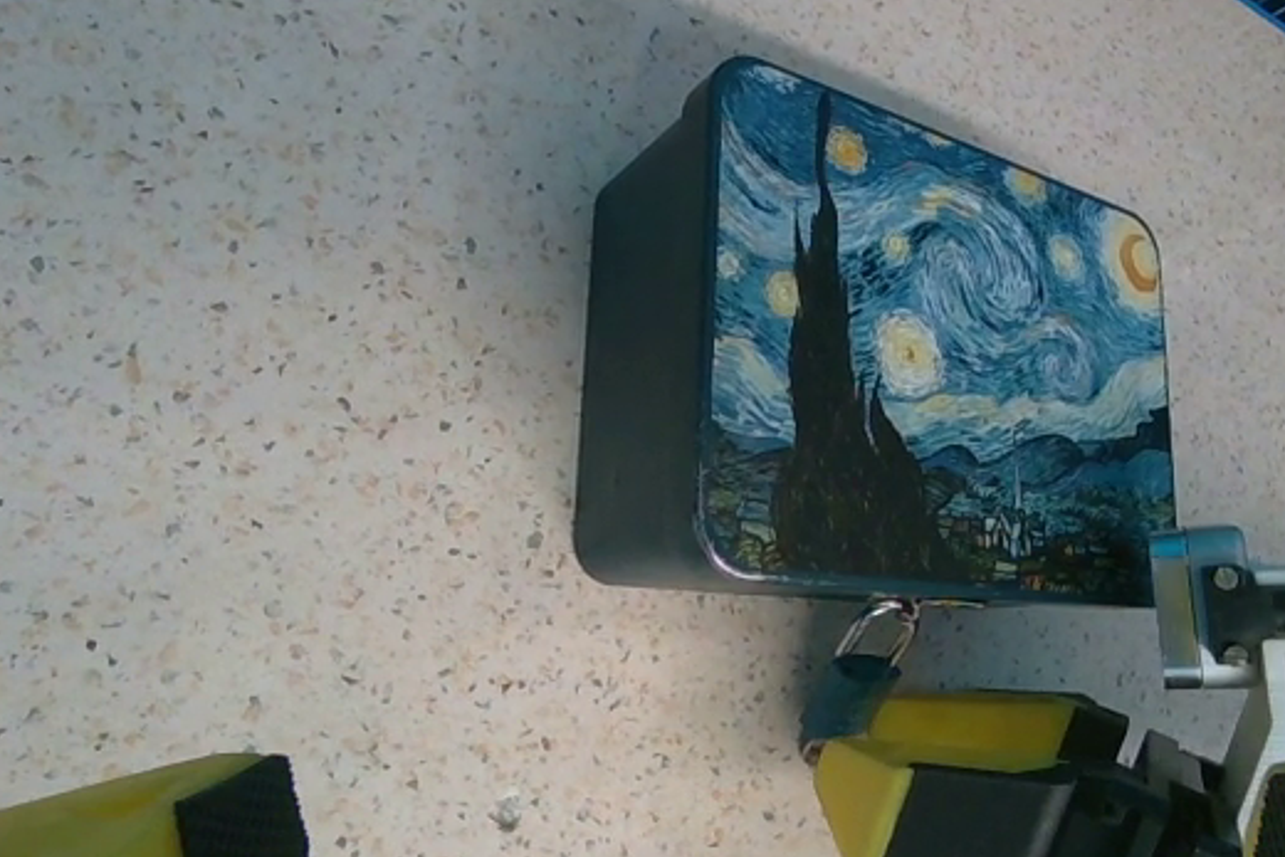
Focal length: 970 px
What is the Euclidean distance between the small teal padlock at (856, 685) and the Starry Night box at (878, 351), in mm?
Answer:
99
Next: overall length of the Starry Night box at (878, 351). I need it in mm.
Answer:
182
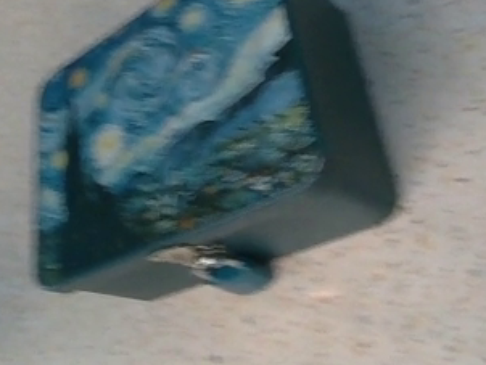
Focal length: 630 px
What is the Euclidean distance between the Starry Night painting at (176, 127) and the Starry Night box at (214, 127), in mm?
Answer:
23
